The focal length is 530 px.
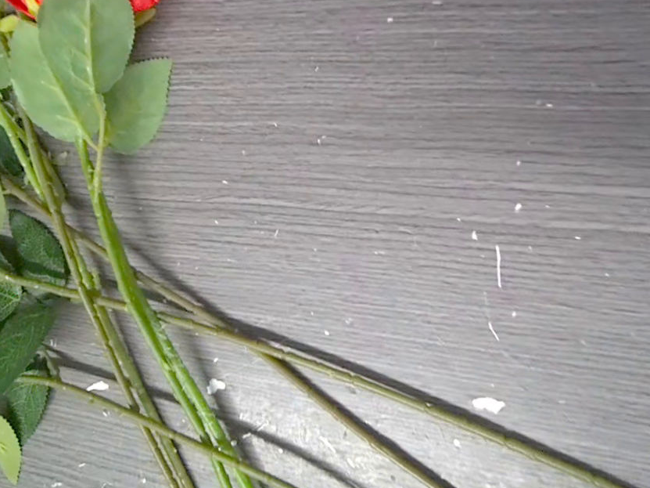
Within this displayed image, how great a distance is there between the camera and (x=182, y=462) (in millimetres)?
290

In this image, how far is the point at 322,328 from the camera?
255 millimetres

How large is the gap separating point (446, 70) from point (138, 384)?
8.59 inches

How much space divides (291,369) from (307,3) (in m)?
0.166

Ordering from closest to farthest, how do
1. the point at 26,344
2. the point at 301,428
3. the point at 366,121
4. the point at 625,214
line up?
the point at 625,214 < the point at 366,121 < the point at 301,428 < the point at 26,344

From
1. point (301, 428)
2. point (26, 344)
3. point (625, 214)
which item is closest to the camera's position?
point (625, 214)

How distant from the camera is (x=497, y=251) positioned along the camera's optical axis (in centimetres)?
22.3

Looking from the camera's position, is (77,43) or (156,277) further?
(156,277)

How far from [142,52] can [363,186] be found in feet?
0.452

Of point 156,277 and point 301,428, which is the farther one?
point 156,277

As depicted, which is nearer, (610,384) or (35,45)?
(610,384)

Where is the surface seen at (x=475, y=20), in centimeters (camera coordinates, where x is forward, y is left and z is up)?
(21.9, -6.6, 9.0)

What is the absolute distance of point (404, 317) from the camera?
24.0 cm

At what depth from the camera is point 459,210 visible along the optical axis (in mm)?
227

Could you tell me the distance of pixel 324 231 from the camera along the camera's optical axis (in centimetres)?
25.1

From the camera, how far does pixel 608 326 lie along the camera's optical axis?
0.687 feet

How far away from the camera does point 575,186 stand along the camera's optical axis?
210 millimetres

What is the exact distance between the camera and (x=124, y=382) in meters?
0.295

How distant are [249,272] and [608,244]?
0.165 m

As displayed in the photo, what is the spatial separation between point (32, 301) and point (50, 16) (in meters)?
0.154

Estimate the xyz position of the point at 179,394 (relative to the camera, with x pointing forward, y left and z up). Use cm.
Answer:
(26.8, 7.1, -6.9)

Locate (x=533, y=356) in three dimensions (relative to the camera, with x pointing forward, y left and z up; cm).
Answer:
(22.1, -9.0, -4.5)

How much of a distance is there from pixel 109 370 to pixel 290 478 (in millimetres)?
116
